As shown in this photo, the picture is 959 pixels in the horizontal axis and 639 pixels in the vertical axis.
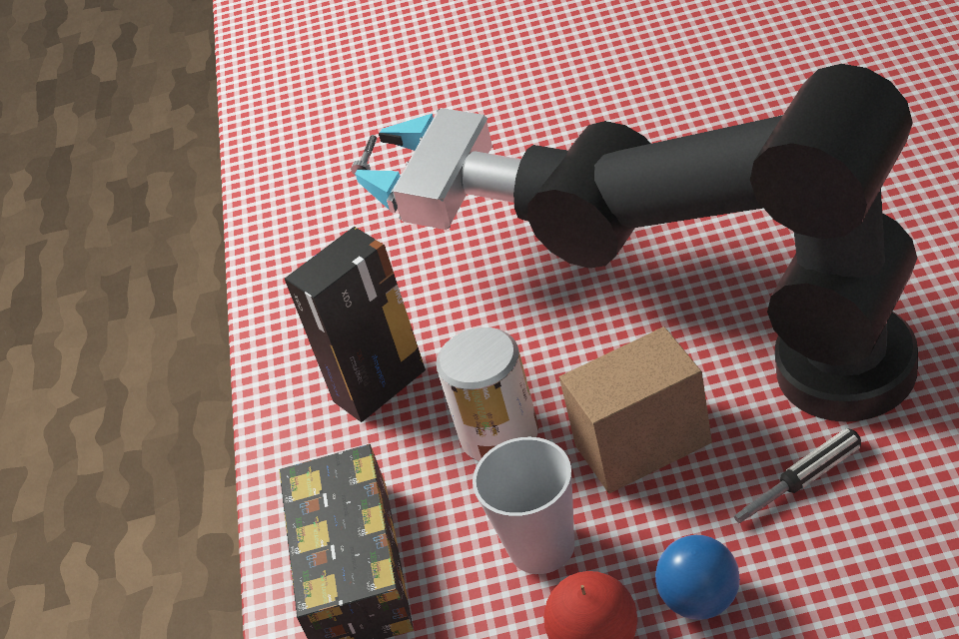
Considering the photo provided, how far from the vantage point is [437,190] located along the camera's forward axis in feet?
4.687

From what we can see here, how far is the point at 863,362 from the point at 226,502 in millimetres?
1543

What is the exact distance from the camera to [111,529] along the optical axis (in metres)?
2.626

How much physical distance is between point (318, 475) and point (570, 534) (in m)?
0.231

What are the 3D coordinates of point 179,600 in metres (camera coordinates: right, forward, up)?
(-0.495, 2.486, -0.463)

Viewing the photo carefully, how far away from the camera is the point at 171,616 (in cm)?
246.6

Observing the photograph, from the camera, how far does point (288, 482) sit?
1.326 metres

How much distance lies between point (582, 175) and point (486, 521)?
12.77 inches

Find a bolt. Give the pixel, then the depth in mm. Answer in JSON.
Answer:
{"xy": [365, 157], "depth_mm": 1500}

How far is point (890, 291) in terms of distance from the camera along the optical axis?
1258 mm

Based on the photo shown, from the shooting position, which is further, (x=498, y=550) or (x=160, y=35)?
(x=160, y=35)

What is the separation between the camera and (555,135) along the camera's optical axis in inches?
66.80

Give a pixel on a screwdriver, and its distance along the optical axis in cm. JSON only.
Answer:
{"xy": [806, 470], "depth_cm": 127.6}

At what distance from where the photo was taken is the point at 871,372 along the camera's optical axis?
4.320 feet

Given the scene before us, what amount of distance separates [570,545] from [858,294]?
31.7 centimetres

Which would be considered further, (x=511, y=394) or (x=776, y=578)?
(x=511, y=394)

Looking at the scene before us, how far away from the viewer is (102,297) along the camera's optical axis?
10.098 feet

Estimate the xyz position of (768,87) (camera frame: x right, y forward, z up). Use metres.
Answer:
(0.322, 1.682, 0.259)

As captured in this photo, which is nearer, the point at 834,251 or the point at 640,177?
the point at 834,251
